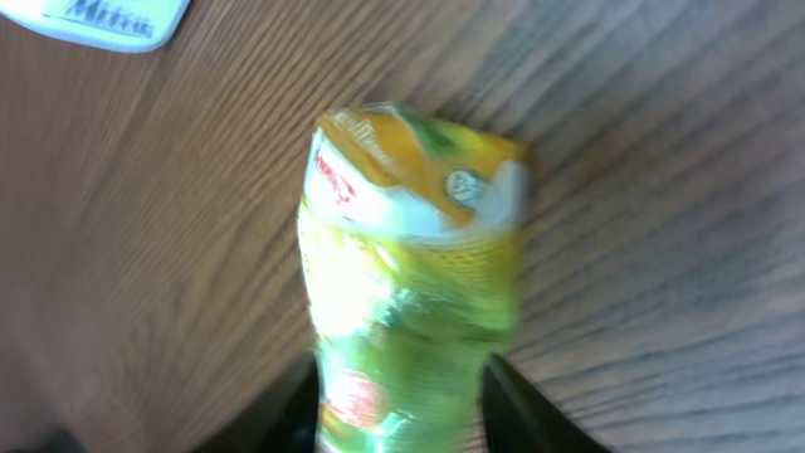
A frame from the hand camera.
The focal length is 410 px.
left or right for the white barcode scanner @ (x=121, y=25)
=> Left.
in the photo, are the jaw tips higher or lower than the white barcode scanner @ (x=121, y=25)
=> Lower.
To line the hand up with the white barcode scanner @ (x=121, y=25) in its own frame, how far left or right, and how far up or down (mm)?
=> 123 millimetres left, then 77 millimetres up.
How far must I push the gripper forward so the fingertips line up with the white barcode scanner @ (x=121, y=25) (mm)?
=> 126 millimetres.
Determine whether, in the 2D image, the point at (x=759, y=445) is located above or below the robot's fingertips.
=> Below.
